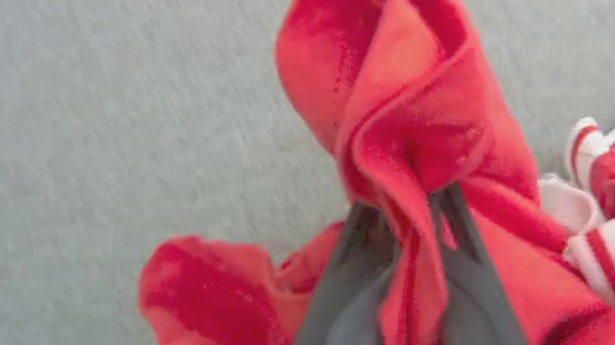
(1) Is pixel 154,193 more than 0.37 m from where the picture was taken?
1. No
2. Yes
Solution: 1.
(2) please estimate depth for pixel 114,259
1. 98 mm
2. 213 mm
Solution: 2.
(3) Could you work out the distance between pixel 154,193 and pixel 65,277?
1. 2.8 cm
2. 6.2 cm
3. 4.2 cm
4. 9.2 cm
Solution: 3.
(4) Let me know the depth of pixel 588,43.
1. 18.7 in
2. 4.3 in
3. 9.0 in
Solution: 3.
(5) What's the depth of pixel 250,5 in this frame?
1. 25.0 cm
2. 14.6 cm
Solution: 1.
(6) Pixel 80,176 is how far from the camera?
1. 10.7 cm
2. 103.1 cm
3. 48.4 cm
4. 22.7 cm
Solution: 4.
